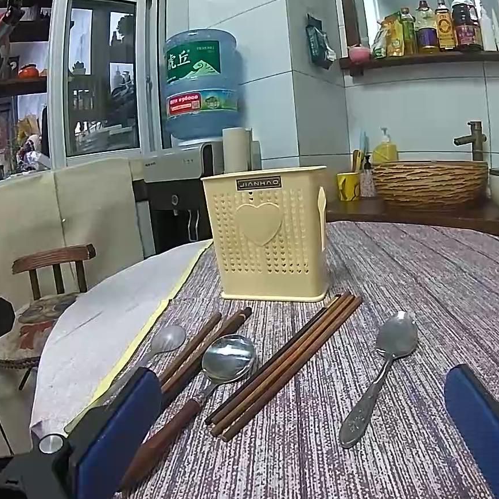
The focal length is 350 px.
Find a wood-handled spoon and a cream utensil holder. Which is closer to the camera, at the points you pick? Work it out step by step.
Wood-handled spoon: at (214, 379), depth: about 26.8 cm
Cream utensil holder: at (268, 242), depth: about 40.5 cm
Depths: 26.8 < 40.5
Closer to the camera: wood-handled spoon
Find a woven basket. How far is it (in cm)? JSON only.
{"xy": [432, 182], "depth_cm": 90.5}
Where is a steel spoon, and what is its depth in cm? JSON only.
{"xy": [380, 374], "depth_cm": 26.1}
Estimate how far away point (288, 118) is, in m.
1.10
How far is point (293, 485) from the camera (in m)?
0.17
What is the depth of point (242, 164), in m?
1.01
